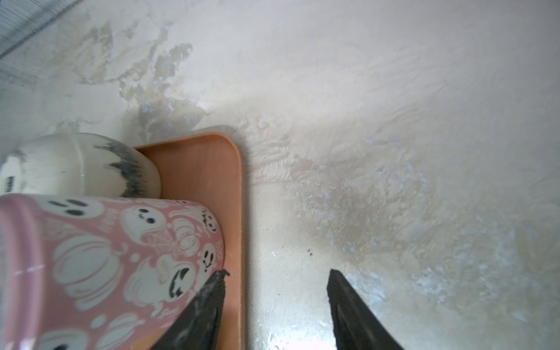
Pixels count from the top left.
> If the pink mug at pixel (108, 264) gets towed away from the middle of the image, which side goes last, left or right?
right
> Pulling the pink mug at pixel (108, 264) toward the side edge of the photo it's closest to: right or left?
left
